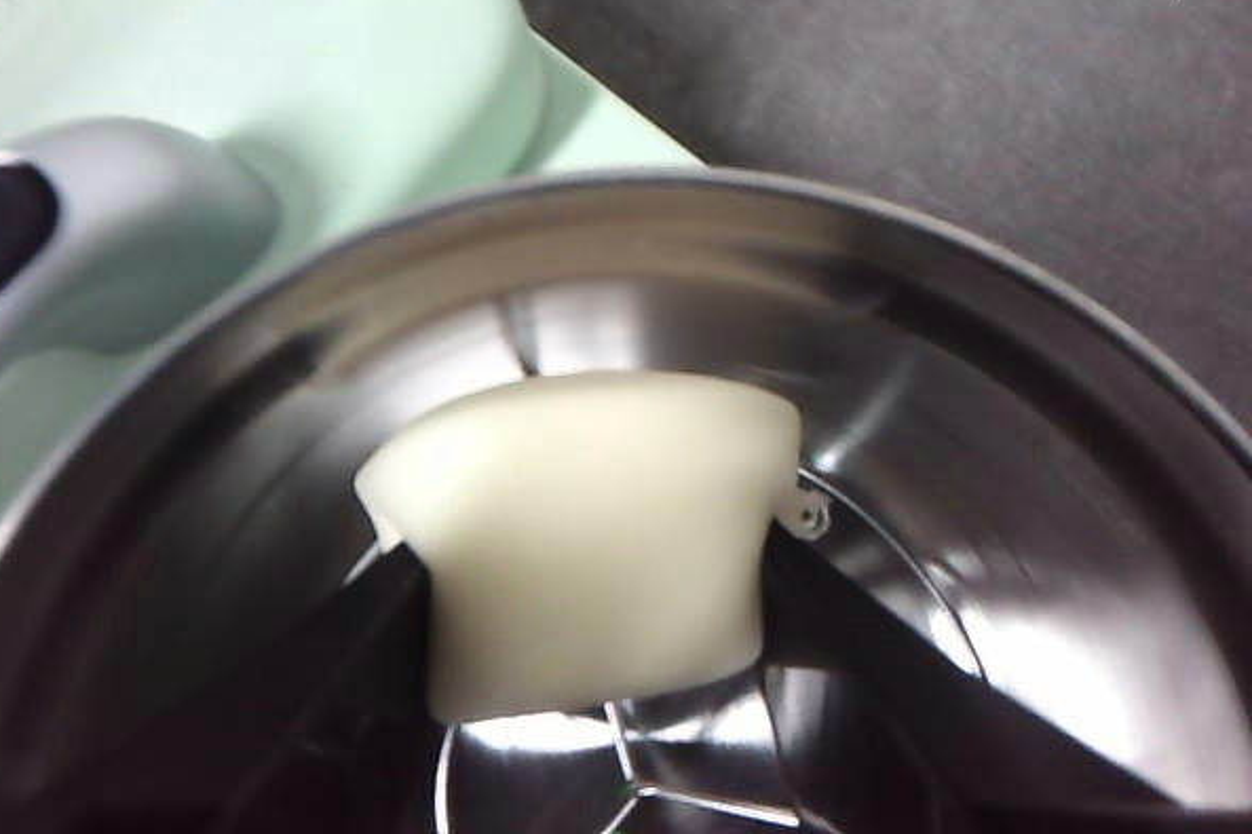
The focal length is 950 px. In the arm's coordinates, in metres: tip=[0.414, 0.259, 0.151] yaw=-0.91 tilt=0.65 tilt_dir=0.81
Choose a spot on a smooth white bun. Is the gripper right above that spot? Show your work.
Smooth white bun: pixel (587, 541)
Where the gripper would land: (600, 552)
Error right in the image ≈ 0.001 m
Error up in the image ≈ 0.000 m
Image right, in the arm's axes = (cos(yaw), sin(yaw)) = (cos(-0.91), sin(-0.91)) = (0.614, -0.790)
Image up, in the arm's axes = (-sin(yaw), cos(yaw)) = (0.790, 0.614)
Move = error right × image right + error up × image up = 0.001 × (0.614, -0.790) + 0.000 × (0.790, 0.614) = (0.001, -0.001) m
New position = tip + move = (0.414, 0.259) + (0.001, -0.001) = (0.415, 0.258) m
Length of the move = √(0.001² + (-0.001)²) = 0.001 m
Lined up (within 0.02 m)? 0.001 < 0.02, so yes
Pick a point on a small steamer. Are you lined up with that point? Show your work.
Small steamer: pixel (999, 452)
Where the gripper would land: (600, 552)
Error right in the image ≈ 0.047 m
Error up in the image ≈ 0.010 m
Image right, in the arm's axes = (cos(yaw), sin(yaw)) = (cos(-0.91), sin(-0.91)) = (0.614, -0.790)
Image up, in the arm's axes = (-sin(yaw), cos(yaw)) = (0.790, 0.614)
Move = error right × image right + error up × image up = 0.047 × (0.614, -0.790) + 0.010 × (0.790, 0.614) = (0.037, -0.031) m
New position = tip + move = (0.414, 0.259) + (0.037, -0.031) = (0.451, 0.228) m
Length of the move = √(0.037² + (-0.031)²) = 0.048 m
Lined up (within 0.02 m)? 0.048 ≥ 0.02, so no
